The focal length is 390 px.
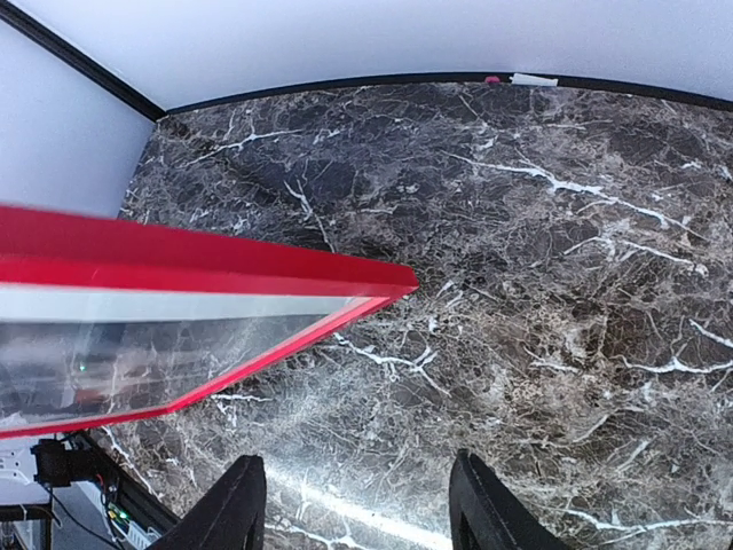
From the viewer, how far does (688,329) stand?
0.952ft

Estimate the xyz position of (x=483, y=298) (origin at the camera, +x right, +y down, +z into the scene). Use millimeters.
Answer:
(132, 24, 392)

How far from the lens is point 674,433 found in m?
0.271

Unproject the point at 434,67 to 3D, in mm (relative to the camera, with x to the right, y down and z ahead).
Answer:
(112, -298, 500)

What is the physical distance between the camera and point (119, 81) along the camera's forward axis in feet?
2.298

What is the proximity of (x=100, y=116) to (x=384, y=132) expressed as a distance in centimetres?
66.5

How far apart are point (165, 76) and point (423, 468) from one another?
0.819 m

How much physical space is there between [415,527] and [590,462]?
191 mm

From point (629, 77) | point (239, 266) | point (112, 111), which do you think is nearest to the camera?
point (239, 266)

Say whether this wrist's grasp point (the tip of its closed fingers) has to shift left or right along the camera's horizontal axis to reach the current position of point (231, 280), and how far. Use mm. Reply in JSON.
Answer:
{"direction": "left", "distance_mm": 59}

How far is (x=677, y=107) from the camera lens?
0.338 m

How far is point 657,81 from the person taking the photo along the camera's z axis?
1.179 ft

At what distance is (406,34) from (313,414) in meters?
0.497

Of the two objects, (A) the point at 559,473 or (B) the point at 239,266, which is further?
(A) the point at 559,473

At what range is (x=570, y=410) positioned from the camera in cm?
32.5

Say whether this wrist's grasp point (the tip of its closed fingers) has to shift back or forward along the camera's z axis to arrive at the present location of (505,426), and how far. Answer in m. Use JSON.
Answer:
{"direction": "forward", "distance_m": 0.254}

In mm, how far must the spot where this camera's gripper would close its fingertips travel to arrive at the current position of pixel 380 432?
327

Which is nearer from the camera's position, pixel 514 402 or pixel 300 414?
pixel 514 402

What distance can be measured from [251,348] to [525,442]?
275mm

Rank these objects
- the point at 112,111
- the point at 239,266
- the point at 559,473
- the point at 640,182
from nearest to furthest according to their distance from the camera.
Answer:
1. the point at 239,266
2. the point at 559,473
3. the point at 640,182
4. the point at 112,111

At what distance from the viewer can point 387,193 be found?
1.552 feet

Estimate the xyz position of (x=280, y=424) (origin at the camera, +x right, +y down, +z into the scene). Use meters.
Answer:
(-0.093, 0.182, 0.451)

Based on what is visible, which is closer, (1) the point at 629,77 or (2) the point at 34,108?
(1) the point at 629,77

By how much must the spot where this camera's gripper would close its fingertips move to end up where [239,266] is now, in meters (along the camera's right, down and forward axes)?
(-0.055, -0.056, 0.086)

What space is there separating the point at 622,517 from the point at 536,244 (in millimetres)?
298

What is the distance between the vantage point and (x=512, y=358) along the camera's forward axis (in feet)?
1.195

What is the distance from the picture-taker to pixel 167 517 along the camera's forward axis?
1.587 ft
